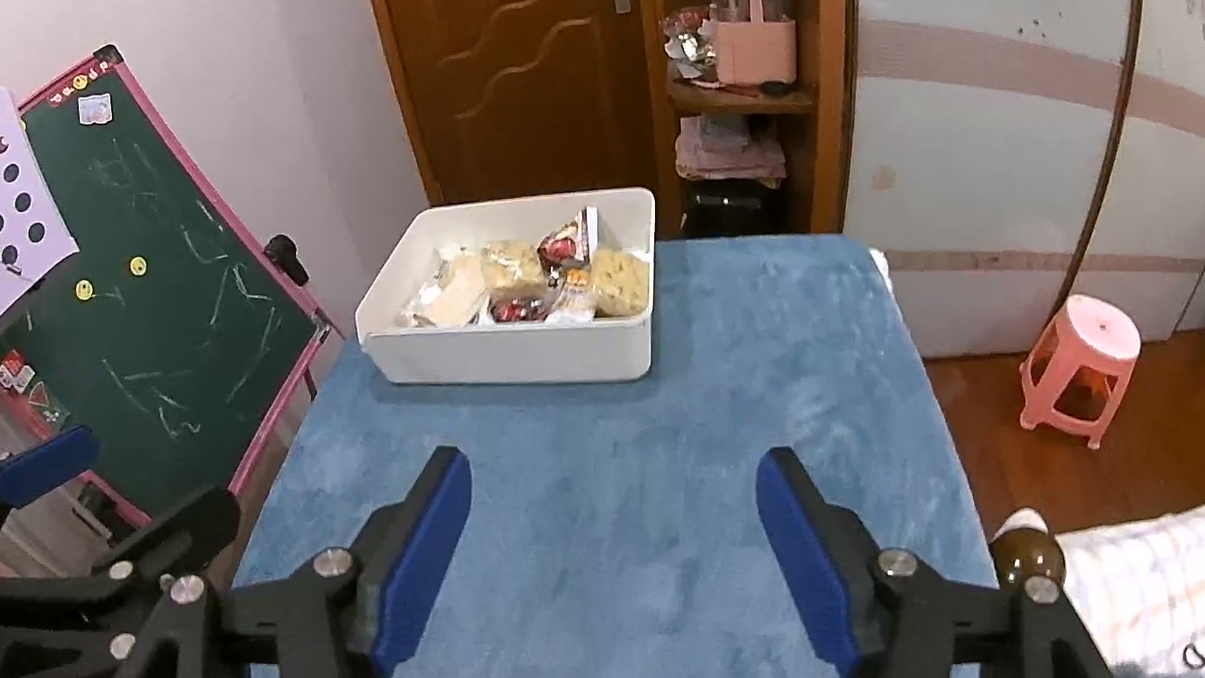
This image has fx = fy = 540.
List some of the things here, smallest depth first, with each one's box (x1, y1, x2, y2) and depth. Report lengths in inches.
1. white plastic bin: [356, 187, 655, 384]; 19.6 in
2. snack package: [590, 246, 650, 317]; 21.1 in
3. snack package: [546, 266, 597, 323]; 21.2 in
4. snack package: [489, 288, 553, 324]; 22.3 in
5. snack package: [481, 241, 548, 299]; 23.1 in
6. snack package: [398, 250, 488, 328]; 23.9 in
7. snack package: [538, 207, 598, 284]; 24.6 in
8. wooden corner shelf: [666, 70, 814, 115]; 41.9 in
9. folded pink cloth: [675, 117, 786, 180]; 51.5 in

